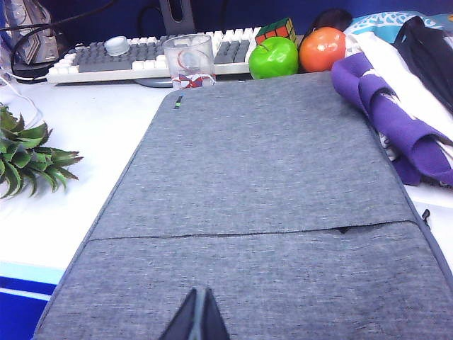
Question: left or right: which way must the keyboard at (142, 57) shift to be centred horizontally in the frame?
Answer: right

Question: In the wrist camera's frame, what's the left/right, up/down and forward/back translation from the bag at (262, 184) to the keyboard at (142, 57)? Report lengths in metres. Count right and up and forward as positive.
Answer: -0.211, 0.242, 0.337

Question: To get the bag at (262, 184) to the green fruit at (274, 57), which way does it have to go in the frame: down or up?
Answer: up

Question: Would a person carrying the keyboard at (142, 57) over to the green fruit at (274, 57) have to move it toward the right or the left side of the photo?
Answer: right

